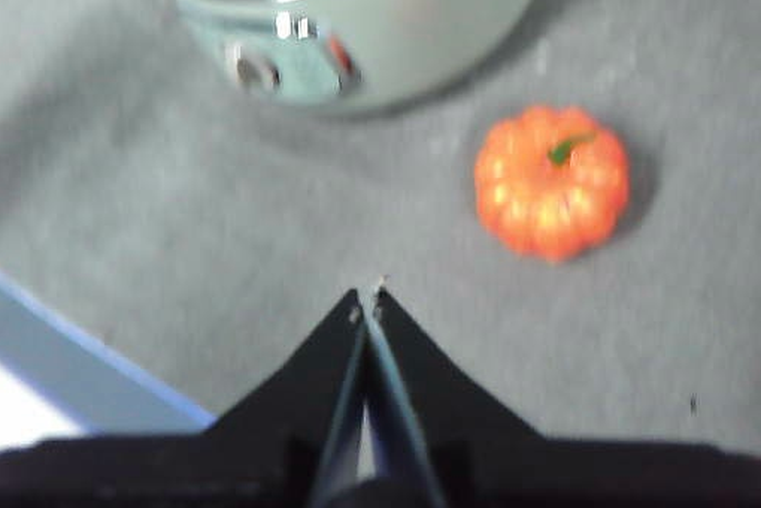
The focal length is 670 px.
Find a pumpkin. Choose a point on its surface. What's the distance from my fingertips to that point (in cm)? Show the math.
Where the fingertips would meet: at (366, 305), depth ≈ 13.4 cm
Pumpkin: at (552, 184), depth ≈ 34.1 cm
Forward = object depth − fingertip depth = 34.1 − 13.4 = 20.7 cm
Right of the fingertips ≈ 9.4 cm
Down from the fingertips ≈ -2.1 cm
Distance = √(forward² + right² + down²) = √(20.7² + 9.4² + (-2.1)²) = 22.8 cm
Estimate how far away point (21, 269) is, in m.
0.50
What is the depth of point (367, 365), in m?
0.11
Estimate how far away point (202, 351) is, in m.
0.42
